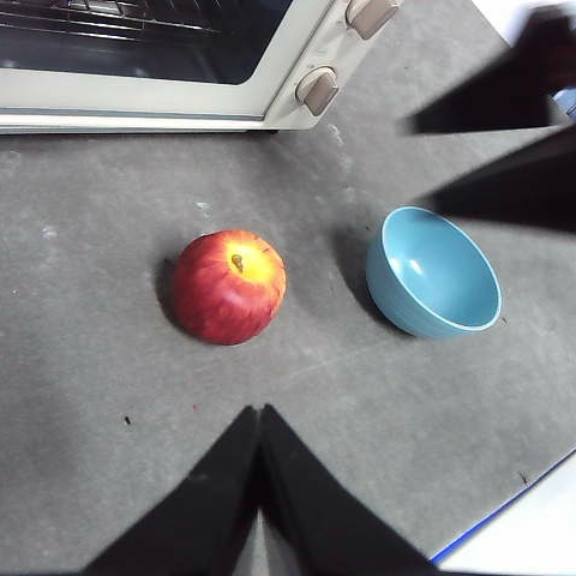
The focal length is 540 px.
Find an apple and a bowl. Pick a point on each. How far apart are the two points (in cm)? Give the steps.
Apple: at (227, 288), depth: about 33.5 cm
Bowl: at (433, 270), depth: about 50.6 cm
Gap across the image: about 18.2 cm
Depth gap = 50.6 - 33.5 = 17.1 cm
Straight-line distance = sqrt(gap across the image^2 + depth gap^2) = sqrt(18.2^2 + 17.1^2) = 25.0 cm
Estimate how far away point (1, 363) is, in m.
0.307
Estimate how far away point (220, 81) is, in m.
0.417
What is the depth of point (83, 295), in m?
0.352
